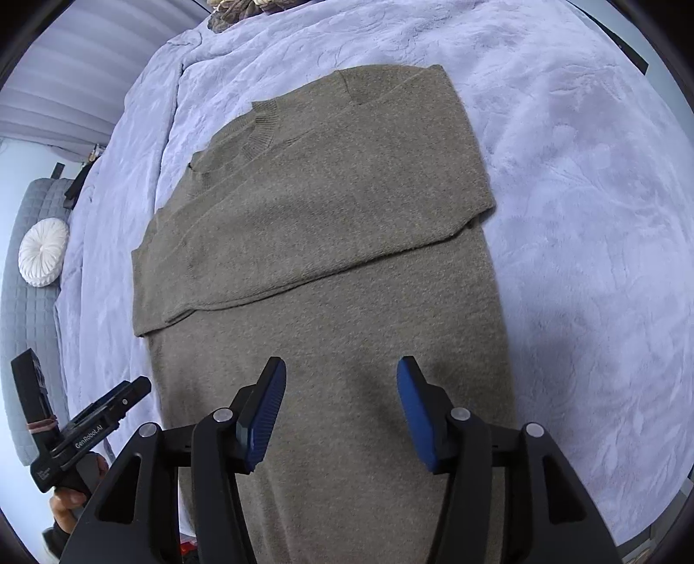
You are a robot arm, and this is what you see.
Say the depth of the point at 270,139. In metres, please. about 0.243 metres
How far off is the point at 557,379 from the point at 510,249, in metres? about 0.087 metres
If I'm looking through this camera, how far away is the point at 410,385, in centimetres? about 9.6 centimetres
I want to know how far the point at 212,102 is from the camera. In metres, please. about 0.283 metres
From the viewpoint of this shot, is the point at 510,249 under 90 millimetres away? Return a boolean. false
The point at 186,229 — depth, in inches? about 11.0 inches
